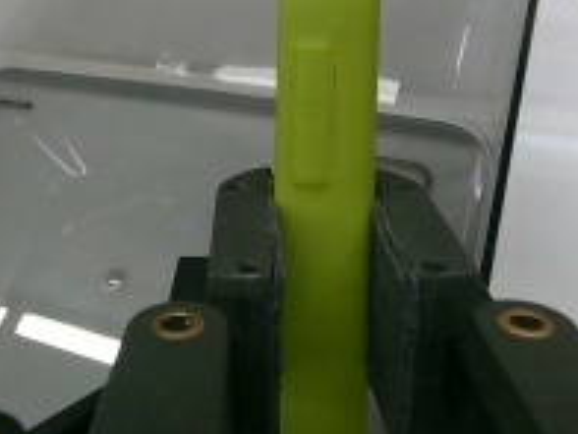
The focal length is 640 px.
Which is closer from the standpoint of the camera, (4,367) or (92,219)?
(4,367)

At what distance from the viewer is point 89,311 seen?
0.697 feet

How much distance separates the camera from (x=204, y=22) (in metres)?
0.264

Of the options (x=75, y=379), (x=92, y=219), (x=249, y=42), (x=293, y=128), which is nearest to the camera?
(x=293, y=128)

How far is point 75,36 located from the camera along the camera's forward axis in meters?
0.276

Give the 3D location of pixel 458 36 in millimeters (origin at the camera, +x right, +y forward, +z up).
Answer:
(63, 238, 67)

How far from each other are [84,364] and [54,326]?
1.9 centimetres

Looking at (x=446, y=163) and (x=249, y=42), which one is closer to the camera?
(x=446, y=163)

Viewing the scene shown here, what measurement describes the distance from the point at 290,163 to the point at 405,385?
1.18 inches

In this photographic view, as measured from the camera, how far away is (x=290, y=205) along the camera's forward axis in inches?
3.16

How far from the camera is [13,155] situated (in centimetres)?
25.1

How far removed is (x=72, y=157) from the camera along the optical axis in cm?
24.5

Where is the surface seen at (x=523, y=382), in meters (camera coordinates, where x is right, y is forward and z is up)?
(0.023, 0.064, -0.016)

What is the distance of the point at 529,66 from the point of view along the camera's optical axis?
0.226 meters

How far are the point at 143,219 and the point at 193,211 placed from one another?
0.019m

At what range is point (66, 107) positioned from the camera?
25.8cm

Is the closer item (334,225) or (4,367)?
(334,225)

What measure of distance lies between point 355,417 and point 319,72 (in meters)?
0.045

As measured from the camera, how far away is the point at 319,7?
0.075 metres

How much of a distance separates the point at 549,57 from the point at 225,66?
0.120 meters

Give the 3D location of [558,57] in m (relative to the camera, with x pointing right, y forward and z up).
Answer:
(0.095, 0.226, 0.056)

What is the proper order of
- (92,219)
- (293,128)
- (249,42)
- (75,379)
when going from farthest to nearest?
1. (249,42)
2. (92,219)
3. (75,379)
4. (293,128)

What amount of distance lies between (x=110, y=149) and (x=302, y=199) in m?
0.181
